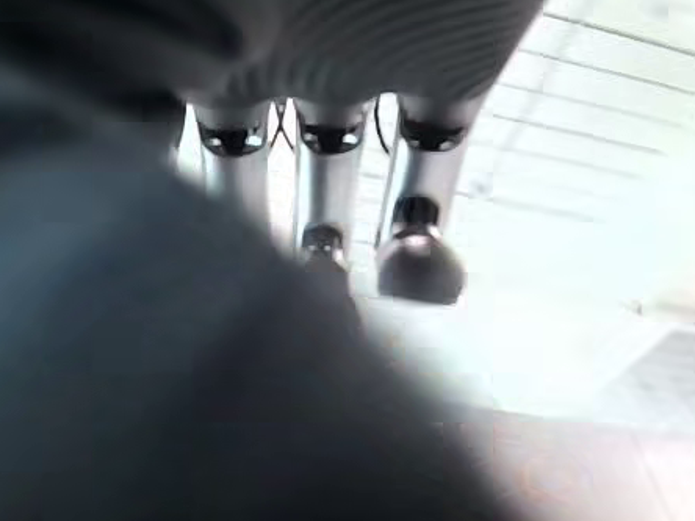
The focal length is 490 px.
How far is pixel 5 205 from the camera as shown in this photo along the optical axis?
5.2 centimetres

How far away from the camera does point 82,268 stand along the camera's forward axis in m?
0.053

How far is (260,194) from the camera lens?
13.0 cm

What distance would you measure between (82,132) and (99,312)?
0.024 m

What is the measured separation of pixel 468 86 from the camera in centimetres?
8.6

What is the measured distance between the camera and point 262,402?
0.055 m

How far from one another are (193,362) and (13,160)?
32 millimetres

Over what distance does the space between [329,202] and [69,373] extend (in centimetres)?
9.3

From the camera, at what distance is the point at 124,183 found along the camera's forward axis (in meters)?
0.060

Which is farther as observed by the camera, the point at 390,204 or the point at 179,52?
the point at 390,204

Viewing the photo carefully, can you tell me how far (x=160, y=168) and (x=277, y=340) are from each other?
0.027 m

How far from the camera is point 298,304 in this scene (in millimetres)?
65

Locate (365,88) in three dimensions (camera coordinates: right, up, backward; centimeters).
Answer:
(0.2, 2.6, -8.1)

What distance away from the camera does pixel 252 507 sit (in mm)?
54

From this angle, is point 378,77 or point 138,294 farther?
point 378,77

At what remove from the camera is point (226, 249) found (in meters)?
0.064

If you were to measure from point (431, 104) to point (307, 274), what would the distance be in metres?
0.040

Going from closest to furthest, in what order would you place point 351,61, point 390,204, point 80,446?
1. point 80,446
2. point 351,61
3. point 390,204

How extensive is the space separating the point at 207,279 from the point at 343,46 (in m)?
0.037

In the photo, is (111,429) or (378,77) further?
(378,77)

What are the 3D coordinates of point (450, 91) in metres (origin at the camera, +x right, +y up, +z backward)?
(0.016, 0.026, -0.087)

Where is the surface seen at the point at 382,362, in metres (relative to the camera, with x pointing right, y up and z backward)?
(0.005, -0.014, -0.068)

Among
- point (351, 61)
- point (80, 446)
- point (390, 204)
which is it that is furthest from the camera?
point (390, 204)
